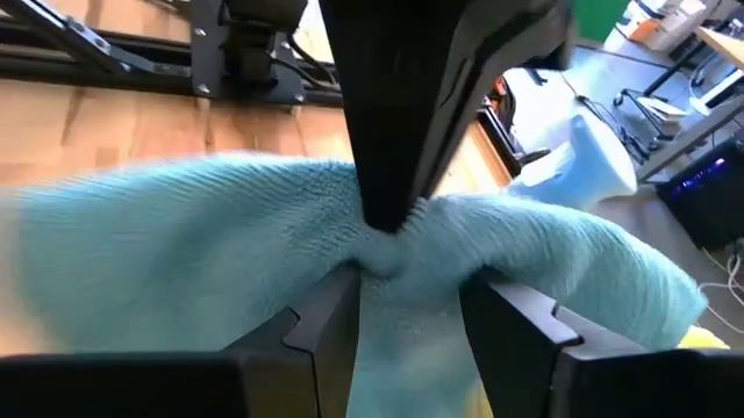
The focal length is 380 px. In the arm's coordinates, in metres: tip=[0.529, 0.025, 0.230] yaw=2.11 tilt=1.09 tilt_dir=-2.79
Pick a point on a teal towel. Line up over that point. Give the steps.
Teal towel: at (171, 250)
Where the gripper would land: (415, 274)
Gap right in the image ≈ -0.069 m
Gap up in the image ≈ 0.006 m
Image right, in the arm's axes = (cos(yaw), sin(yaw)) = (cos(2.11), sin(2.11)) = (-0.513, 0.858)
Image up, in the arm's axes = (-sin(yaw), cos(yaw)) = (-0.858, -0.513)
Move = gap right * image right + gap up * image up = -0.069 * (-0.513, 0.858) + 0.006 * (-0.858, -0.513) = (0.030, -0.062) m
Target = tip + move = (0.529, 0.025) + (0.030, -0.062) = (0.559, -0.037) m
Distance to move = sqrt(0.030^2 + (-0.062)^2) = 0.069 m
Lined up before moving (within 0.02 m)? 0.069 >= 0.02, so no
